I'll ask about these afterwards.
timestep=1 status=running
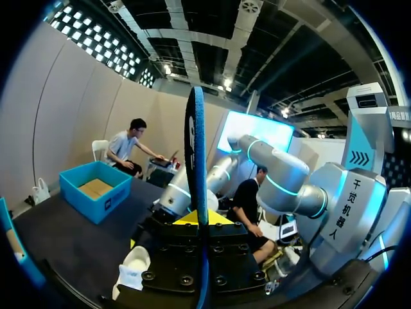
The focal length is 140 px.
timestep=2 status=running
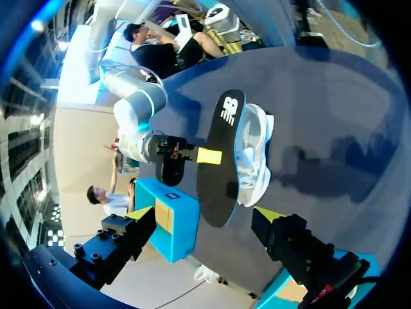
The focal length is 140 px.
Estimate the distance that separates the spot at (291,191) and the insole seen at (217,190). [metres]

0.24 m

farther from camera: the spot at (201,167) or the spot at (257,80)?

the spot at (257,80)

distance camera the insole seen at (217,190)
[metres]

0.24 m

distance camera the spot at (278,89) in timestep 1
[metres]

4.21 m

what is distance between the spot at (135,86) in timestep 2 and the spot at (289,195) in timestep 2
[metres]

0.58 m

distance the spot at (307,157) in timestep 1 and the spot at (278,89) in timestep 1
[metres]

3.43 m

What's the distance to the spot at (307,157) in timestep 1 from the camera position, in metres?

2.18 m

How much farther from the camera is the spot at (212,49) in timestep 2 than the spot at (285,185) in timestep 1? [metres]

0.70 m

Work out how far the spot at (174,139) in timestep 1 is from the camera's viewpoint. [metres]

2.50 m

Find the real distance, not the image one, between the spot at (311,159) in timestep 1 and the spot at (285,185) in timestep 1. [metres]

2.77 m

